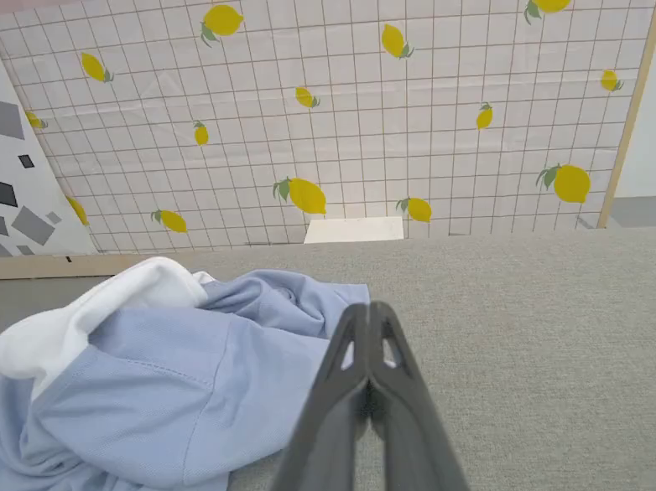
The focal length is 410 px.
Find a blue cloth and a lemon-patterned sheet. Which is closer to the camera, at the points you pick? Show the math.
Blue cloth: at (173, 403), depth ≈ 21.9 cm
Lemon-patterned sheet: at (243, 118), depth ≈ 85.8 cm
Depths: 21.9 < 85.8
Closer: blue cloth
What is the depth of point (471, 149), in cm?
87.3
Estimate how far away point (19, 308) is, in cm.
106.9
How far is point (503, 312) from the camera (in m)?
0.33
